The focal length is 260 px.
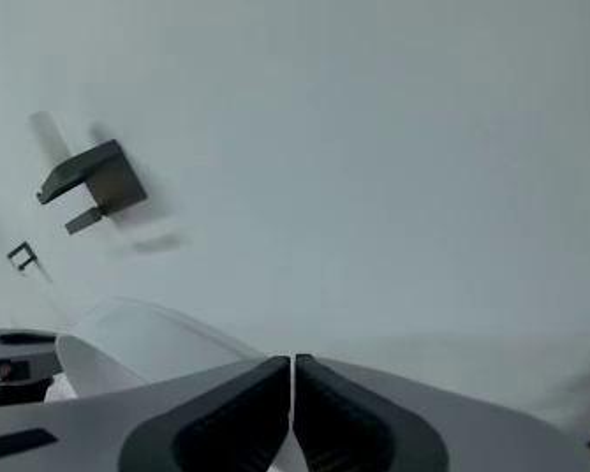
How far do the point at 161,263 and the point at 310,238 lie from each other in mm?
312

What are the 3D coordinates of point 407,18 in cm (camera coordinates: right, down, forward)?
(8.1, -15.6, 14.9)

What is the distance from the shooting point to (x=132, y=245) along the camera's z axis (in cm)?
46.4

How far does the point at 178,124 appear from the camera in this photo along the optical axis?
0.896ft

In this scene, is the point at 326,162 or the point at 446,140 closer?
the point at 446,140

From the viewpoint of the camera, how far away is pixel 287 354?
1.527 feet

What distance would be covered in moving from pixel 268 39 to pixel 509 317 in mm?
384

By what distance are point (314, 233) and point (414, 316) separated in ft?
0.534

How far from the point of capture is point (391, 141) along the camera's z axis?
207 millimetres

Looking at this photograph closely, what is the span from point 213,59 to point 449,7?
20.3 cm

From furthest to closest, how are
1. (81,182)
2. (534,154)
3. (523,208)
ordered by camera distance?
1. (81,182)
2. (523,208)
3. (534,154)

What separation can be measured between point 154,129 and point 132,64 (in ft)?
0.270

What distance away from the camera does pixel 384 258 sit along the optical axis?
275 millimetres

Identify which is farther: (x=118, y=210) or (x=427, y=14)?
(x=118, y=210)

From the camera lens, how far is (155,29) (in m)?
0.213

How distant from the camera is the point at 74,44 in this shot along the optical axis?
25.3 cm

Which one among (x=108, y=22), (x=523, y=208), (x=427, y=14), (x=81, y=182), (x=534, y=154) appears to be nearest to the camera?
(x=427, y=14)

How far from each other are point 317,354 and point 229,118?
0.383 meters

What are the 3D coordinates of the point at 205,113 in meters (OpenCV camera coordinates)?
(-0.094, -0.128, 0.254)

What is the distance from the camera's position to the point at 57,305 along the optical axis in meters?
1.344

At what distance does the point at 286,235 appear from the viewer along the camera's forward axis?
307 mm

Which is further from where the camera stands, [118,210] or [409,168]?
[118,210]

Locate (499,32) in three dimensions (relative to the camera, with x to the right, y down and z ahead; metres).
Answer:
(0.144, -0.142, 0.130)
